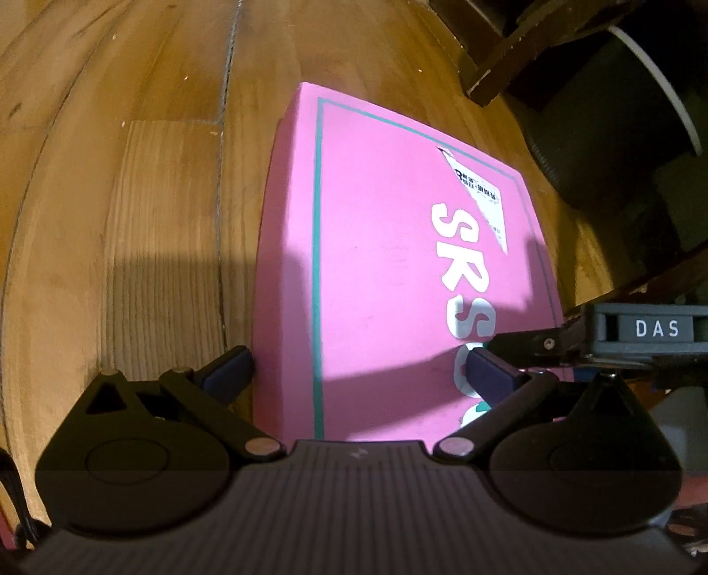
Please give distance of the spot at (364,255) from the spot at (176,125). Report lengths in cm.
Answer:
Approximately 15.4 cm.
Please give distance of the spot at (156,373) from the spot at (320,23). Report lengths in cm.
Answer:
Approximately 39.7 cm.
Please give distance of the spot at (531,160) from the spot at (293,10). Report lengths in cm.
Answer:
Approximately 38.3 cm.
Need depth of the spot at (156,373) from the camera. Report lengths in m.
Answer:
I'd say 0.128 m.
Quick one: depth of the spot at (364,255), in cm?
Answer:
Its depth is about 15.6 cm.
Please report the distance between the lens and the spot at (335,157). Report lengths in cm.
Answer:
Roughly 17.1 cm.
